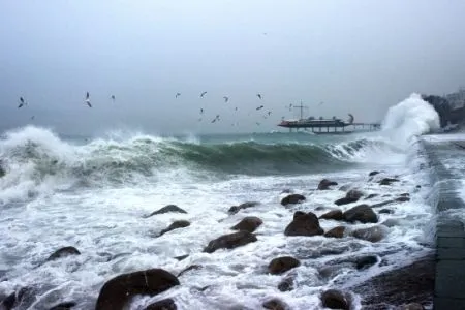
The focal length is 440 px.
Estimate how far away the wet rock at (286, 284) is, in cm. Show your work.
Edge pixels: (278, 284), (293, 284)
Actual size ≈ 16.1 cm
Size in pixels = 293 - 278 = 15 px
Depth = focal length × actual size / size in pixels = 440 × 16.1 / 15 = 472.3 cm
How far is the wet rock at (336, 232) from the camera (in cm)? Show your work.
Edge pixels: (324, 233), (344, 233)
Actual size ≈ 28.7 cm
Size in pixels = 344 - 324 = 20 px
Depth = focal length × actual size / size in pixels = 440 × 28.7 / 20 = 631.4 cm
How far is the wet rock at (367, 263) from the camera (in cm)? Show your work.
Edge pixels: (355, 264), (378, 258)
Actual size ≈ 27.7 cm
Size in pixels = √((378 - 355)² + (264 - 258)²) = 24 px
Depth = focal length × actual size / size in pixels = 440 × 27.7 / 24 = 507.8 cm
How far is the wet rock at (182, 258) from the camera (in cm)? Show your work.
Edge pixels: (173, 258), (188, 255)
Actual size ≈ 21.3 cm
Size in pixels = √((188 - 173)² + (258 - 255)²) = 15 px
Depth = focal length × actual size / size in pixels = 440 × 21.3 / 15 = 624.8 cm
